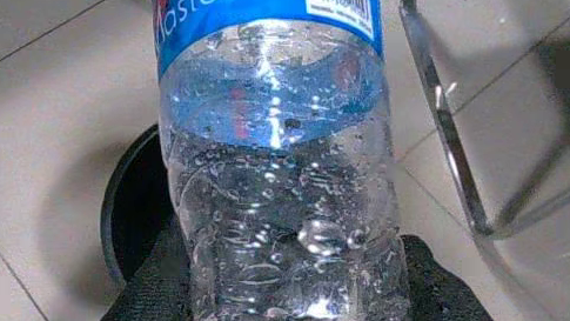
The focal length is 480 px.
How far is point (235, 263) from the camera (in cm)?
7.7
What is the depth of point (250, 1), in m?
0.079
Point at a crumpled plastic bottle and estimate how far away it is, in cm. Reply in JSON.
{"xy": [280, 221], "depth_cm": 7.7}
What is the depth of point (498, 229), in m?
0.663
